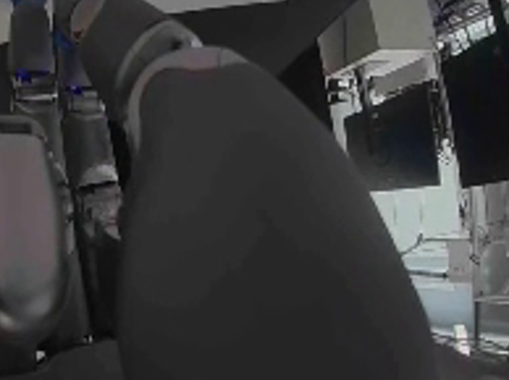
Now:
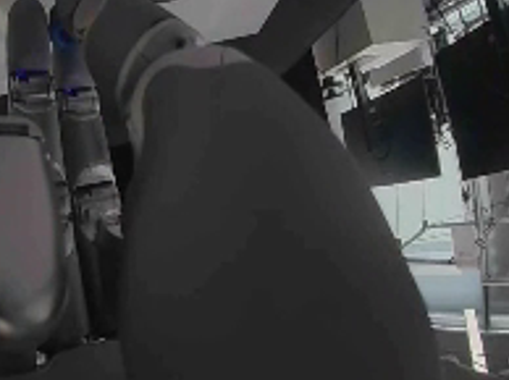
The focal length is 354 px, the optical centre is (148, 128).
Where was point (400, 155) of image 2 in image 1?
[400, 162]
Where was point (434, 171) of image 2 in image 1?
[433, 181]
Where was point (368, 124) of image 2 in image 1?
[371, 129]
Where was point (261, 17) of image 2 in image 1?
out of view
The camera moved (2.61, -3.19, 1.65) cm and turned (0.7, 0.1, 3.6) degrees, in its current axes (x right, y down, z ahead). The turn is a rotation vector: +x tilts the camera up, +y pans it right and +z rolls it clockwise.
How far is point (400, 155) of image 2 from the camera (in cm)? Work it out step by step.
Same point in image 1: (400, 162)
Lens distortion: too large to triangulate
Depth by eye ≈ 142.3 cm
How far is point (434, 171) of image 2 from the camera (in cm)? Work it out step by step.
Same point in image 1: (433, 181)
Lens distortion: too large to triangulate
Depth by eye ≈ 123.6 cm
